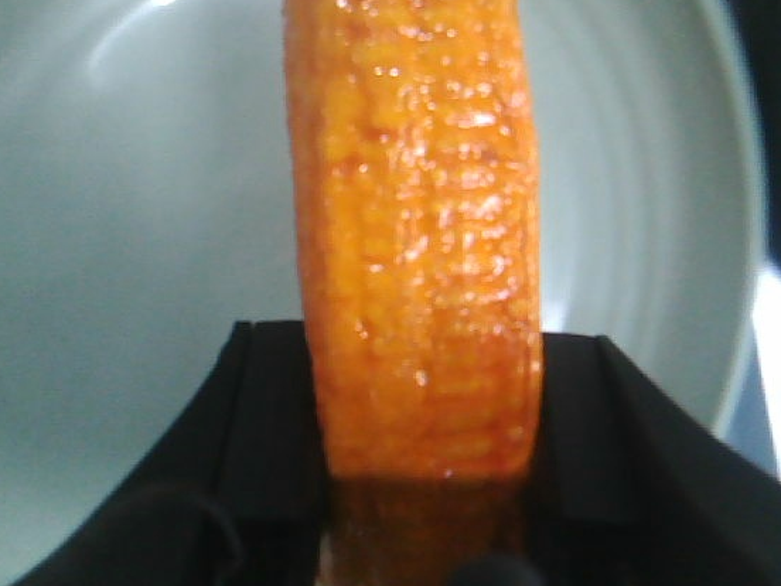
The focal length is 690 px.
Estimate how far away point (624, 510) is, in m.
0.081
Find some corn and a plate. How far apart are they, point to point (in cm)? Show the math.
Corn: at (418, 197), depth ≈ 8.2 cm
Plate: at (129, 184), depth ≈ 14.4 cm
Offset across the image ≈ 6.0 cm
Depth offset = 14.4 - 8.2 = 6.2 cm
Distance = √(offset across the image² + depth offset²) = √(6.0² + 6.2²) = 8.6 cm
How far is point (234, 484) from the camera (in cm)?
8.0
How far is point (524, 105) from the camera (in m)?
0.089
